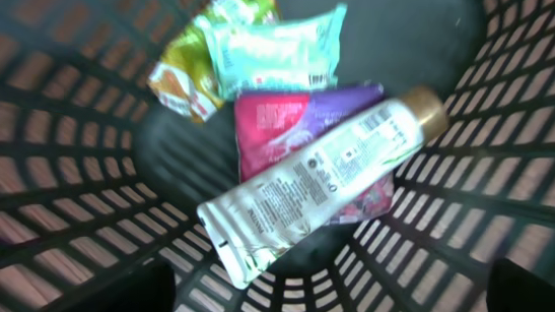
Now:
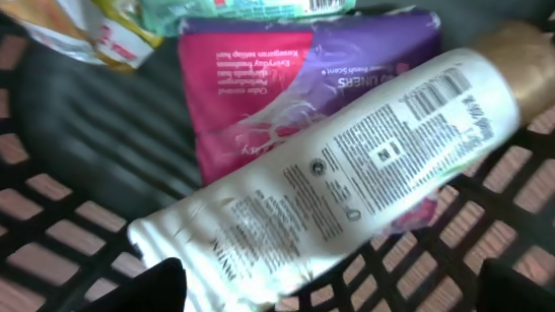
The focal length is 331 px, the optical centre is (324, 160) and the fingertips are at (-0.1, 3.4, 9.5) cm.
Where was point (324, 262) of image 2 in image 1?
[317, 219]
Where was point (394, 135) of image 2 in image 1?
[353, 143]
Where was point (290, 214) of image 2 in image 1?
[296, 192]
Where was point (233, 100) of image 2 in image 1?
[265, 131]
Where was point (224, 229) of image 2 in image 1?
[257, 203]
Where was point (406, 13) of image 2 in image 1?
[364, 86]
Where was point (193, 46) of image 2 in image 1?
[243, 104]
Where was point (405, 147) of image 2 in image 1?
[359, 150]
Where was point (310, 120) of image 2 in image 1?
[308, 141]
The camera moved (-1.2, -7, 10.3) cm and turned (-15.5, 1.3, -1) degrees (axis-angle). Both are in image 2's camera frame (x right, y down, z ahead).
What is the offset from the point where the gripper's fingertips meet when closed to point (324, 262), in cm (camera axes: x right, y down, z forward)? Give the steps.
In image 1: (317, 219)
Lens distortion: small
Without the rotation = (317, 219) rotated by (15.5, -1.3, 1) degrees = (309, 129)
Shift in y = 129 − 262 = -133 px
Pixels from centre = 129 − 160 = -31 px
Depth = (focal length × move down − pixels from centre × move ahead) ÷ shift = (331 × (-7) − (-31) × 10.3) ÷ (-133) = (-2317 − (-319.3)) ÷ (-133) = -1997.7 ÷ (-133) = 15.0 cm
Right of the camera = (x − centre x) × depth ÷ focal length = (324 − 324) × 15.0 ÷ 331 = 0.0 cm
Down from the camera = (y − centre y) × depth ÷ focal length = (262 − 160) × 15.0 ÷ 331 = 4.6 cm
Offset = (right, down, depth) − fingertips = (0.0, 4.6, 15.0) − (-0.1, 3.4, 9.5) = (0.1, 1.2, 5.5) cm
Between the fingers? no
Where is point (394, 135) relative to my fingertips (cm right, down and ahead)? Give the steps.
In image 1: (353, 143)
Lens distortion: small
Without the rotation = (353, 143) rotated by (15.5, -1.3, 1) degrees = (348, 50)
Shift in y = 50 − 135 = -85 px
Pixels from centre = 50 − 160 = -110 px
Depth = (focal length × move down − pixels from centre × move ahead) ÷ shift = (331 × (-7) − (-110) × 10.3) ÷ (-85) = (-2317 − (-1133)) ÷ (-85) = -1184 ÷ (-85) = 13.9 cm
Right of the camera = (x − centre x) × depth ÷ focal length = (394 − 324) × 13.9 ÷ 331 = 2.9 cm
Down from the camera = (y − centre y) × depth ÷ focal length = (135 − 160) × 13.9 ÷ 331 = -1.0 cm
Offset = (right, down, depth) − fingertips = (2.9, -1.0, 13.9) − (-0.1, 3.4, 9.5) = (3.0, -4.4, 4.4) cm
Between the fingers? no
